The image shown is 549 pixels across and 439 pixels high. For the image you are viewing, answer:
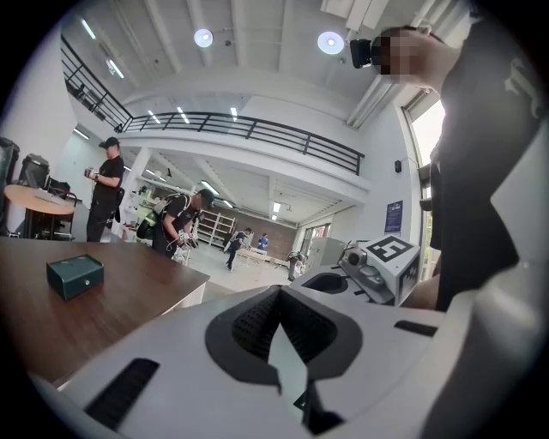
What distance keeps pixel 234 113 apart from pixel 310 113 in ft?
10.852

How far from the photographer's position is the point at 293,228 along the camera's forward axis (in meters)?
5.313

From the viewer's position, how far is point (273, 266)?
18.765ft

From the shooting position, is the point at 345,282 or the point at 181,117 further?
the point at 181,117

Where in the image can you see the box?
[75,277]

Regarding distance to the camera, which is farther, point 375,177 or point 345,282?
point 375,177

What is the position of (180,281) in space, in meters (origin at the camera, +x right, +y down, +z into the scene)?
(-0.619, 0.384, 0.672)

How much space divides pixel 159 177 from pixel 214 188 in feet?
6.275

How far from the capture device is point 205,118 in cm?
248.0

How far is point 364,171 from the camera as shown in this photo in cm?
243.7

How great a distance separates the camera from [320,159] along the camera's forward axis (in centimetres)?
252.7

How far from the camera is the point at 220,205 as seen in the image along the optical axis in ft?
17.044

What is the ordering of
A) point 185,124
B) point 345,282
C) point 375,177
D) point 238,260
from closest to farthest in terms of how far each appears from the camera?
point 345,282 < point 375,177 < point 185,124 < point 238,260

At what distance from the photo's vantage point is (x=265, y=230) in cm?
520.6

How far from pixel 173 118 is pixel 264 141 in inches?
115.80

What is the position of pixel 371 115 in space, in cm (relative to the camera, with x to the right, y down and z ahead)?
(232.9, -263.6, 223.9)

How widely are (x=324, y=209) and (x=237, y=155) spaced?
2953 mm

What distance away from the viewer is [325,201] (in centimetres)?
344.8
